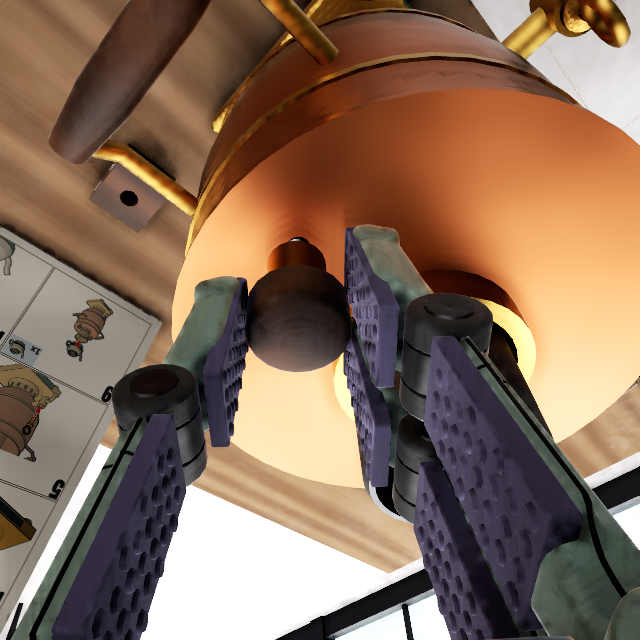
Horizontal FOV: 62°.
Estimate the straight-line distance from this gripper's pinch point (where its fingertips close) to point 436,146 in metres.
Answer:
0.069

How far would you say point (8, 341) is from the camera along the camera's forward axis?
1.440ft

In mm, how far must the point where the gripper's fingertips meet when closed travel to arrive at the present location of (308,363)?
12

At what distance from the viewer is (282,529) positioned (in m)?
2.219

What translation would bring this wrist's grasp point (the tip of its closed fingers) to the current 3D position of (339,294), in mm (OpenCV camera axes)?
(10, -11, 5)

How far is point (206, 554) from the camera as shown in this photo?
2.316 metres

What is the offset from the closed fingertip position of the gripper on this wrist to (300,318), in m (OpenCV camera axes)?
(0.001, -0.004, -0.001)

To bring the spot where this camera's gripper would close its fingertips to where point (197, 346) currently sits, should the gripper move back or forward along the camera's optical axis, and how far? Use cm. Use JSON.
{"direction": "back", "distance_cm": 2.3}

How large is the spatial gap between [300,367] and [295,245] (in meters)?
0.036

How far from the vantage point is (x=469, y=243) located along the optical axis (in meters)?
0.172

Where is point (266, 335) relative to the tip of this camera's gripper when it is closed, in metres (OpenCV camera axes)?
(-0.008, 0.000, 0.002)

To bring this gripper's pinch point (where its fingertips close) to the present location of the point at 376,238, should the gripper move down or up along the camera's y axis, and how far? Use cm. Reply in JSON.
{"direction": "up", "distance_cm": 2.3}

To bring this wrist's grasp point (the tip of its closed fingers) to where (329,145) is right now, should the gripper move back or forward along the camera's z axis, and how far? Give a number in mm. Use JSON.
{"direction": "forward", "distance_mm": 19}

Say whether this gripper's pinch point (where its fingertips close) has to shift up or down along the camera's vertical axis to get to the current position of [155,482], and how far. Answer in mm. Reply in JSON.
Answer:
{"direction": "down", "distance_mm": 20}

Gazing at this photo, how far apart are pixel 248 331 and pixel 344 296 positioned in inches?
1.03

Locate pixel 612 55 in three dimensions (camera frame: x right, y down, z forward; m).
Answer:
(0.606, -0.548, 1.096)

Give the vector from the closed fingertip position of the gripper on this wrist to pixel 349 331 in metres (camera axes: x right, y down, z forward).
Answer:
(0.013, -0.001, 0.005)

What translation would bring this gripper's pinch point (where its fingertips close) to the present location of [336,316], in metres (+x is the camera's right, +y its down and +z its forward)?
(0.010, -0.005, 0.001)

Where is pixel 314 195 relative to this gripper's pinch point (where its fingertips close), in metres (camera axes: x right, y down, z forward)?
(0.004, -0.041, 0.028)

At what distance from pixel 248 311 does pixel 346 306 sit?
0.025 metres
